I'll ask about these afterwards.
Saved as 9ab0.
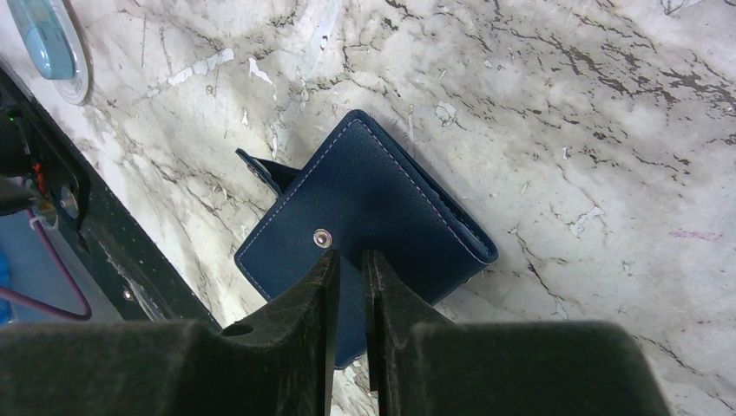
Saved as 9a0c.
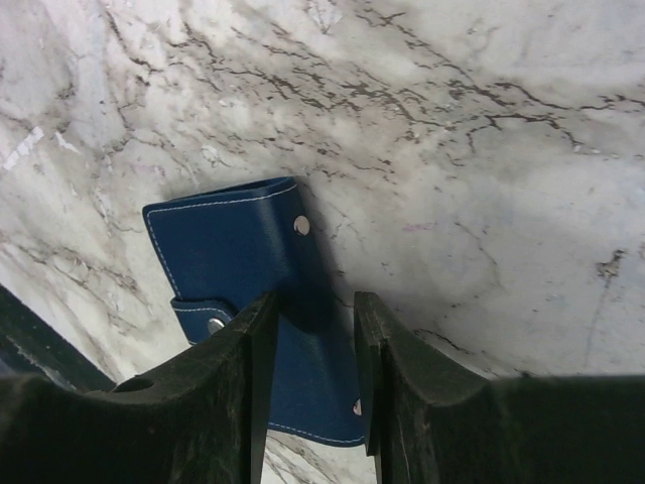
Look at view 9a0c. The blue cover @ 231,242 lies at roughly 6 inches from the camera.
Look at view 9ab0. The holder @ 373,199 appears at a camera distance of 6 inches.
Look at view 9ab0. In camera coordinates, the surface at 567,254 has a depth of 5 inches.
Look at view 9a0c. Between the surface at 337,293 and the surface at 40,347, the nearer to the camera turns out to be the surface at 337,293.
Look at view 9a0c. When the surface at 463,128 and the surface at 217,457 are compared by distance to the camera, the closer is the surface at 217,457.
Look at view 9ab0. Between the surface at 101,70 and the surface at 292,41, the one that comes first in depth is the surface at 292,41.
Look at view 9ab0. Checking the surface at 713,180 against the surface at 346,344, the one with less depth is the surface at 713,180.
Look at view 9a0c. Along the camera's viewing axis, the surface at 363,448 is 7 inches out.
